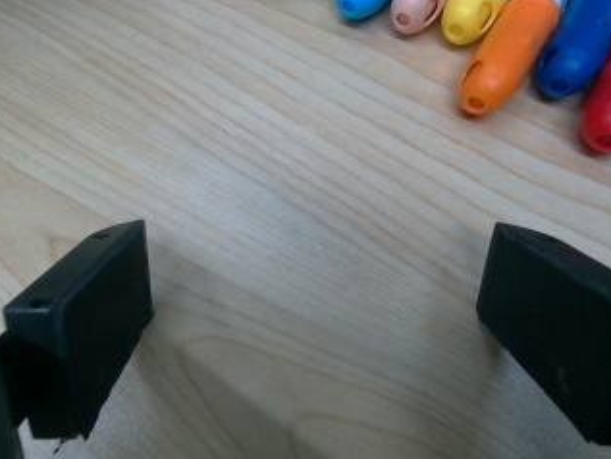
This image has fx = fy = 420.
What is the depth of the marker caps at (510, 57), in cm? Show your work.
Actual span: about 1.6 cm
Edge pixels: (482, 39), (529, 69)
Span in the image = sqrt((529 - 482)^2 + (69 - 39)^2) = 56 px
Distance = focal length * actual span / span in the image = 420 * 1.6 / 56 = 12.0 cm
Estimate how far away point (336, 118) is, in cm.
12.9
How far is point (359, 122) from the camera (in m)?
0.128
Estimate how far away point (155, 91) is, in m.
0.135
